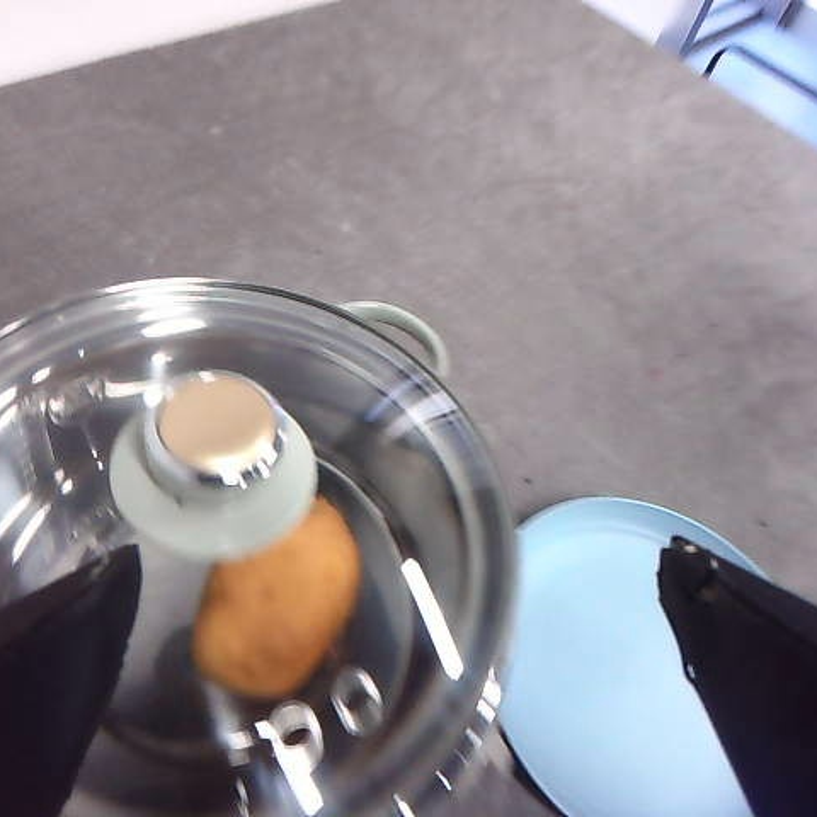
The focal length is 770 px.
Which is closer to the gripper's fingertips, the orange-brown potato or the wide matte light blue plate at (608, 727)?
The orange-brown potato

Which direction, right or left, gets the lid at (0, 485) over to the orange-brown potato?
Right

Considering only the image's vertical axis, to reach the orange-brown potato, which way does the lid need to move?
Down

